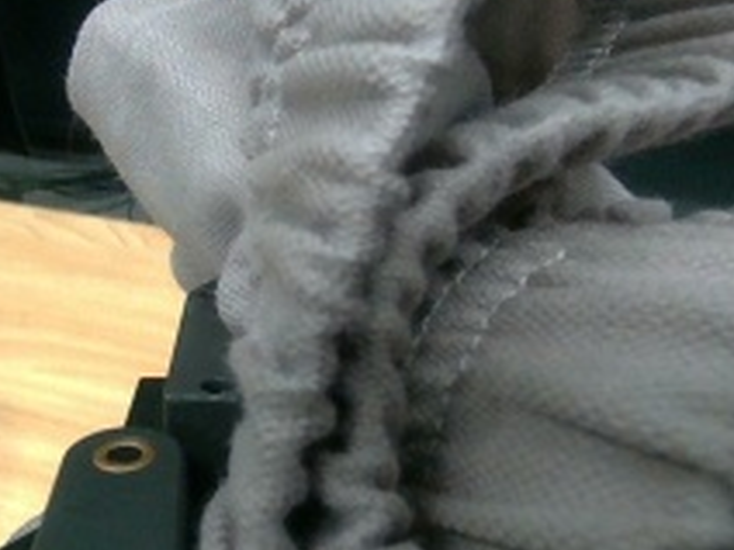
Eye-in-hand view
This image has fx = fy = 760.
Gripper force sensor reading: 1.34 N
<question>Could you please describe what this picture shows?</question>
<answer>The picture is a close-up of bunched, stitched grey fabric beside dark gripper parts, with a light wood-grain surface visible at the left.</answer>
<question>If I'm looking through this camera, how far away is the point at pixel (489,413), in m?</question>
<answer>0.065</answer>
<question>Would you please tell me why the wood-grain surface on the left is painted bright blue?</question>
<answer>The wood-grain surface is actually a light tan colour, not bright blue.</answer>
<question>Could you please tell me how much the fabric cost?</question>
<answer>Sorry, I can't tell from a photo.</answer>
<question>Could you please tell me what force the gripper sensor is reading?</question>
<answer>The gripper force sensor is reading 1.34 N.</answer>
